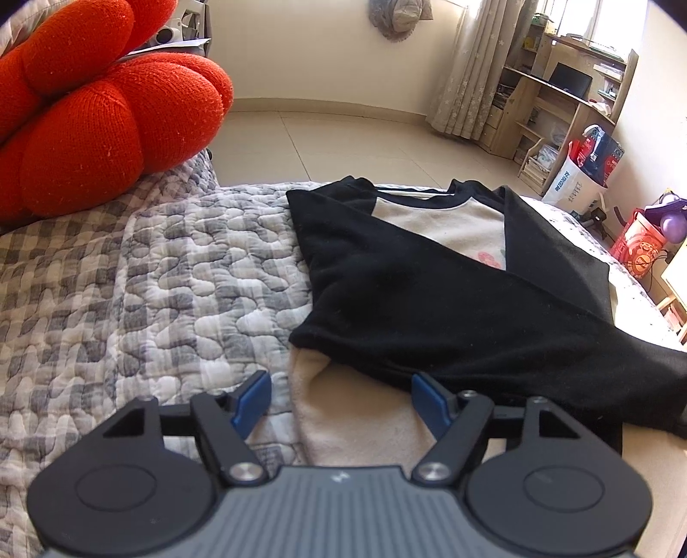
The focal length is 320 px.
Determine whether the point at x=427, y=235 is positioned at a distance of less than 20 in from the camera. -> Yes
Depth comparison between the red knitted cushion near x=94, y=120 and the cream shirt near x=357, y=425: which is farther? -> red knitted cushion
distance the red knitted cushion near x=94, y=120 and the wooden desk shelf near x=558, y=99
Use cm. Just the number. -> 249.7
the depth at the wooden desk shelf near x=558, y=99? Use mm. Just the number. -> 1481
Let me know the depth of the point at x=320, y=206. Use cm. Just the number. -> 24.4
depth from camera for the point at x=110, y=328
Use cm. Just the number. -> 15.7
